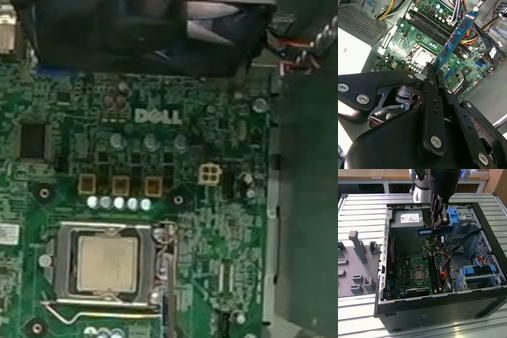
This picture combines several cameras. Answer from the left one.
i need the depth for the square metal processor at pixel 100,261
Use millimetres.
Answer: Approx. 332 mm
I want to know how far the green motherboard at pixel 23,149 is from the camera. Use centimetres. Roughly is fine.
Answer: Approx. 34 cm
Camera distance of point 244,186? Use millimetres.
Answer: Approx. 348 mm
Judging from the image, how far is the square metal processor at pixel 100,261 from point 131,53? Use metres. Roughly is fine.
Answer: Approx. 0.12 m
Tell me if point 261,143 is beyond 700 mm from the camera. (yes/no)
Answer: No
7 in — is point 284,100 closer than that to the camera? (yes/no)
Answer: No
